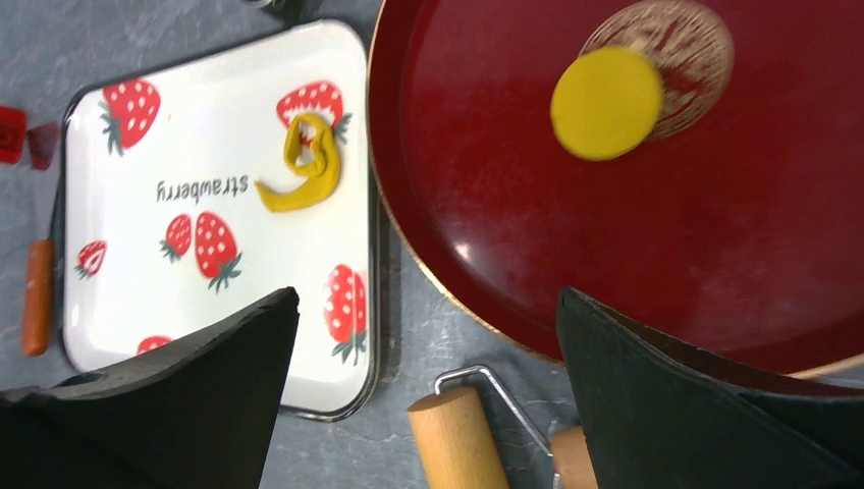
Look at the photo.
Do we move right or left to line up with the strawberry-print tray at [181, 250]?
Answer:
Left.
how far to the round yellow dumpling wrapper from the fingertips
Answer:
About 14.6 centimeters.
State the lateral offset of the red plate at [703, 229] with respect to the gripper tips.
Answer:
13.0 centimeters right.
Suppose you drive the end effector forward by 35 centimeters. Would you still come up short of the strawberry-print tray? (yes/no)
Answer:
No.
